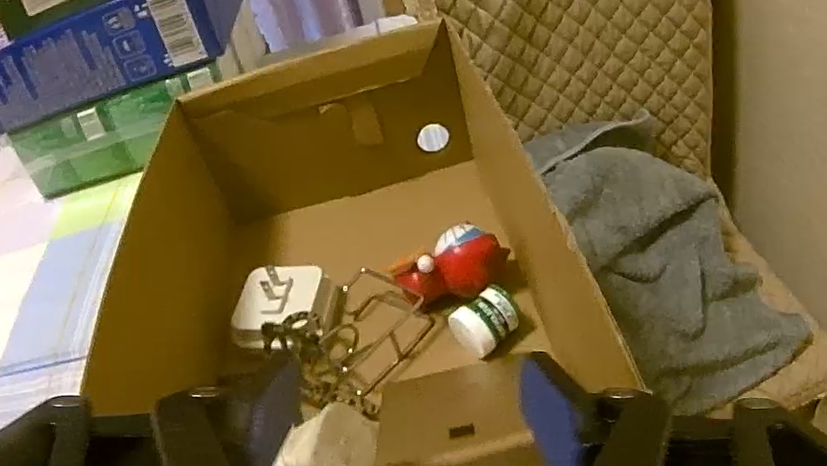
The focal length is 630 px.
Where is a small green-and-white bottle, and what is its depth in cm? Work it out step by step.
Location: (486, 318)
Opposite edges: (459, 342), (514, 304)
Span in pixels = sqrt((514 - 459)^2 + (342 - 304)^2) = 67 px
Real span: about 3.9 cm
Depth = focal length * real span / span in pixels = 630 * 3.9 / 67 = 36.7 cm
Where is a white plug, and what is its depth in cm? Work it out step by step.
Location: (278, 296)
Opposite edges: (235, 307), (330, 307)
Span in pixels = 330 - 235 = 95 px
Real span: about 6.3 cm
Depth = focal length * real span / span in pixels = 630 * 6.3 / 95 = 41.8 cm
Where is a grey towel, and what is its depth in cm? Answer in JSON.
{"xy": [663, 255], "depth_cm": 70.8}
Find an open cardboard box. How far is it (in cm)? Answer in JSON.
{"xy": [178, 171], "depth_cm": 41.7}
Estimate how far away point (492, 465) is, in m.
0.184
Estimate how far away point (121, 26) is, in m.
0.528
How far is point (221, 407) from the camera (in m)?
0.094
